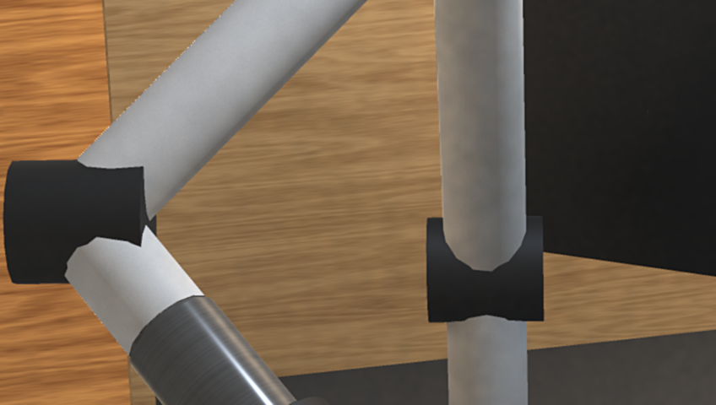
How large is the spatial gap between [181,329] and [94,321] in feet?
6.39

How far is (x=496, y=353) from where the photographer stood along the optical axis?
1.55 meters

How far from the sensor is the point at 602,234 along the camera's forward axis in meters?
1.65

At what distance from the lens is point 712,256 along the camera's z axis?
5.313 ft

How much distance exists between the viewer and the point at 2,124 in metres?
3.11

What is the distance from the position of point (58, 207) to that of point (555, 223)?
0.44 m

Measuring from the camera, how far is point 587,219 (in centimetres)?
164.7

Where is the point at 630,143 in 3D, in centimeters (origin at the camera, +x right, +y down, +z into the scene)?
(15.6, -3.4, 161.7)

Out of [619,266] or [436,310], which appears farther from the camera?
[619,266]

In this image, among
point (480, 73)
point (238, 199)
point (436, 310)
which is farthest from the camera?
point (238, 199)

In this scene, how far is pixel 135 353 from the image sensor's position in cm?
128.5

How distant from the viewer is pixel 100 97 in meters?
3.12

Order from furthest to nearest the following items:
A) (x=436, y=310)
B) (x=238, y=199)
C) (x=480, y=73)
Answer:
(x=238, y=199), (x=436, y=310), (x=480, y=73)

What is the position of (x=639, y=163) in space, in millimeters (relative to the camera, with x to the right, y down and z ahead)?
(161, -23, 1619)

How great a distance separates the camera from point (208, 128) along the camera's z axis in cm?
132.2

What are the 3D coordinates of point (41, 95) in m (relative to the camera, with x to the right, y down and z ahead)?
(-0.348, -0.117, 3.105)

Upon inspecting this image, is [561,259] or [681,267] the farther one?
[561,259]

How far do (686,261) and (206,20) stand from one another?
357 mm

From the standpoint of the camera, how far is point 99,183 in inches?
51.34

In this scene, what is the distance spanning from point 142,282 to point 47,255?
4.9 cm

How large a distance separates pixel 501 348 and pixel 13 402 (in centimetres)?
174.6

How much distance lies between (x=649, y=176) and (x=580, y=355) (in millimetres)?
235

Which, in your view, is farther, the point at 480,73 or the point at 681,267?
the point at 681,267
